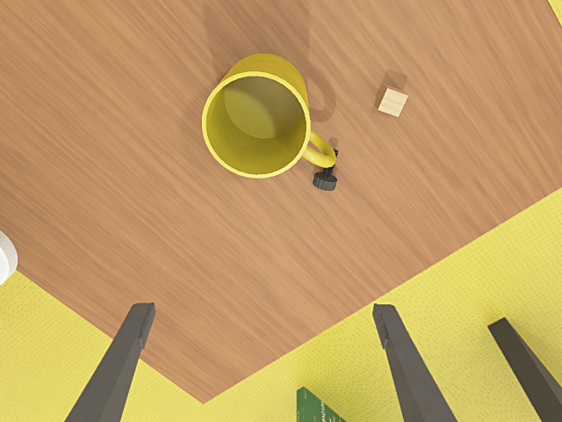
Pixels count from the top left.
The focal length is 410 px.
Input: How far does the bolt near <326, 178> lie from the point of view of this shot (centimetres)?
Output: Approximately 41.9 cm.
Input: How far does the spot at <68, 167> lie from the point of view of this shot (centimetres)?
Output: Approximately 44.0 cm.
Input: How far does the spot at <96, 83> lie from the point of view of this shot (centimetres)?
Output: Approximately 39.8 cm.
Input: How far does the mug near <262, 120> lie from the point of view of this shot (centimetres)?
Output: Approximately 40.6 cm.
